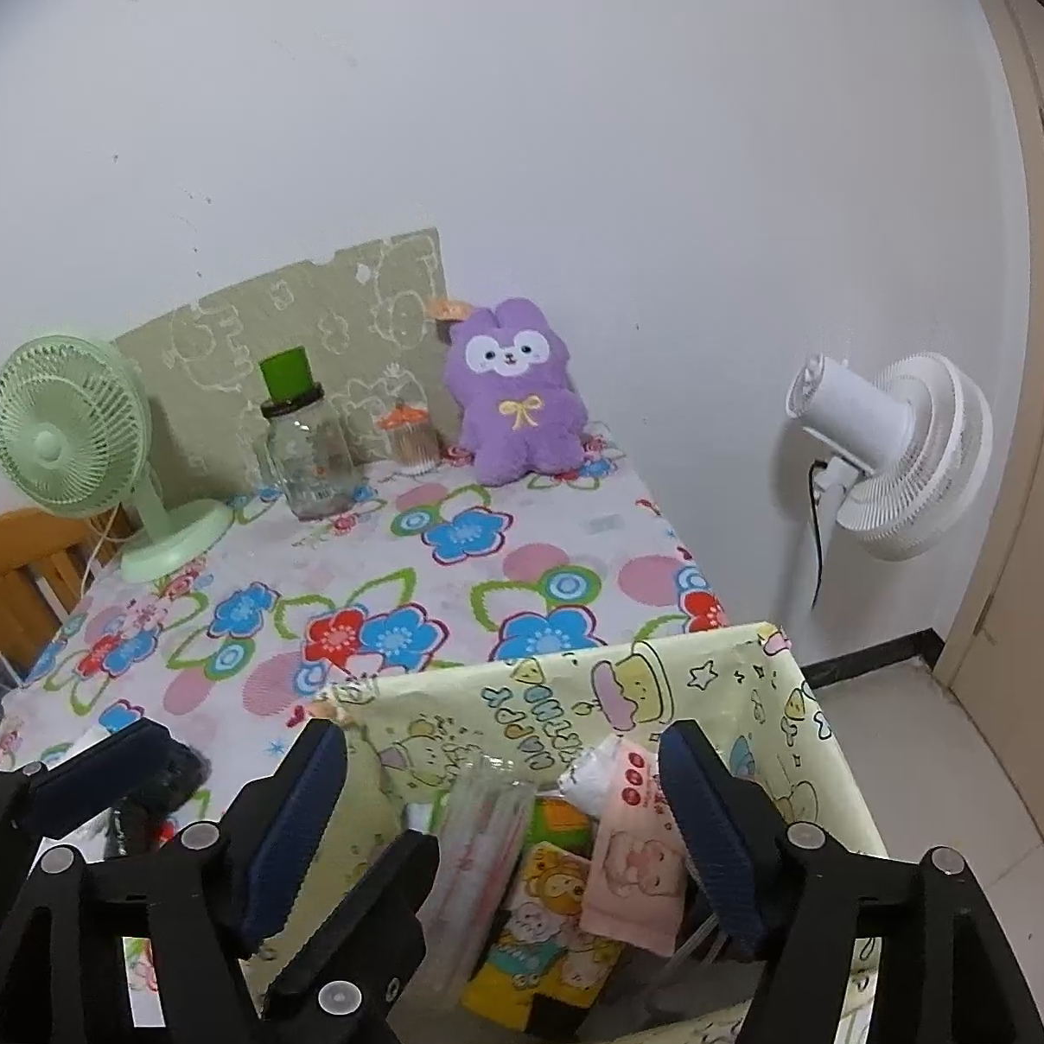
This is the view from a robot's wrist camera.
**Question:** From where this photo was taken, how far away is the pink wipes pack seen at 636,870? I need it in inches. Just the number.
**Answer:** 6.8

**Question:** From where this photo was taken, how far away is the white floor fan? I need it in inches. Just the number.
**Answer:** 20.4

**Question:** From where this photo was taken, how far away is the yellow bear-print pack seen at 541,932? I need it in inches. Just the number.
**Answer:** 6.5

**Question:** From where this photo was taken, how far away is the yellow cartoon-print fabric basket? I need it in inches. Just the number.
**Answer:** 8.4

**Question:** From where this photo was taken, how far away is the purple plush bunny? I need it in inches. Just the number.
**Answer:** 20.8

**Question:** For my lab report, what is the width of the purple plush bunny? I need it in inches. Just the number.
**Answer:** 5.1

